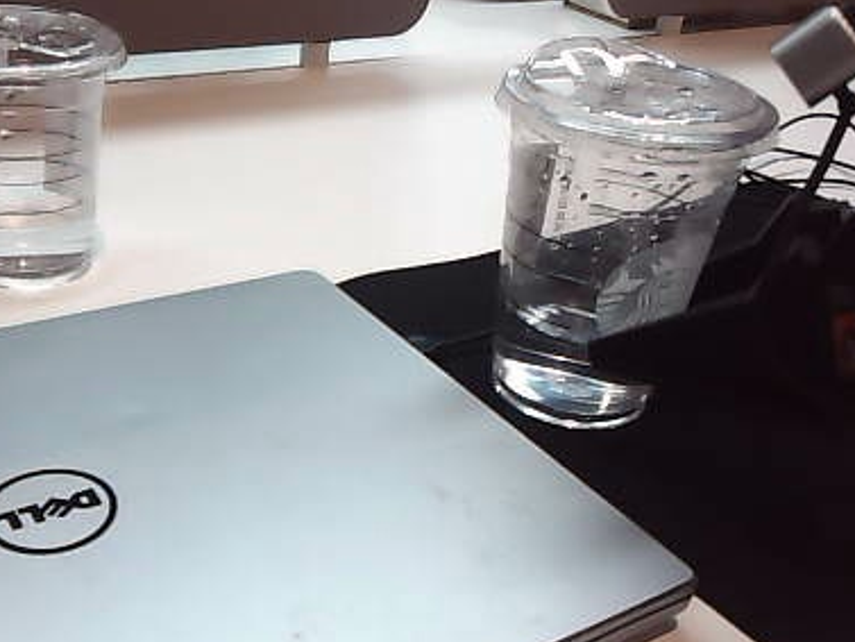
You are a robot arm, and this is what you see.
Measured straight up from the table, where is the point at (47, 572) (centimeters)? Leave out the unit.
2
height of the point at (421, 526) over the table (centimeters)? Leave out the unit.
2
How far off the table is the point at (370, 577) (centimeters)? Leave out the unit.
2
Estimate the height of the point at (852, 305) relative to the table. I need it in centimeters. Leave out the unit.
8
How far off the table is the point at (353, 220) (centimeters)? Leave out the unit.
0
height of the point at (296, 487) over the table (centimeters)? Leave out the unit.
2
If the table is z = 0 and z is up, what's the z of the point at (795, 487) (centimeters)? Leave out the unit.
0
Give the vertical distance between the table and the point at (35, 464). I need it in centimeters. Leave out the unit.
2
